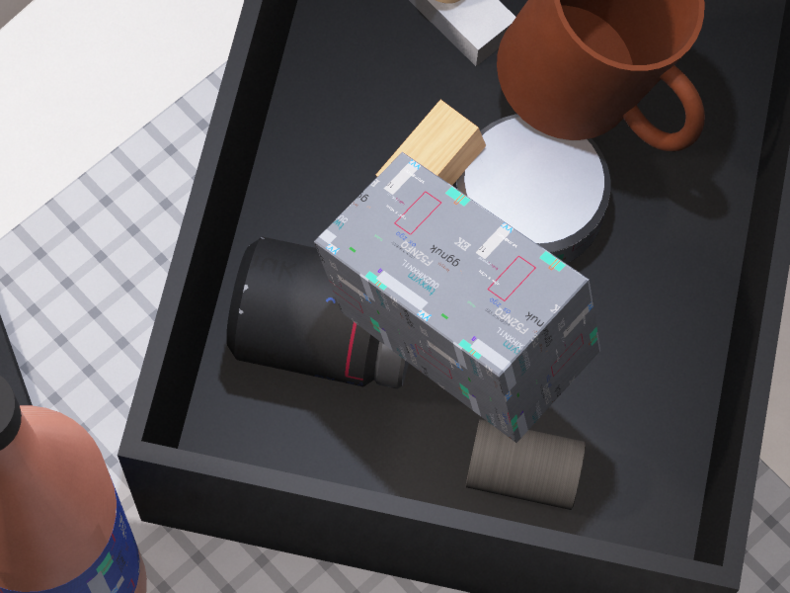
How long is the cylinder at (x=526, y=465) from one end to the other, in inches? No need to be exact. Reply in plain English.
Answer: It measures roughly 2 in.
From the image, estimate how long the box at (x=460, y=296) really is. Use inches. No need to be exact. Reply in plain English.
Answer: It measures roughly 6 in.
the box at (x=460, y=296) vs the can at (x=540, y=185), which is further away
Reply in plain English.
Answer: That would be the can.
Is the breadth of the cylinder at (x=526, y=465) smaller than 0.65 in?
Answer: no
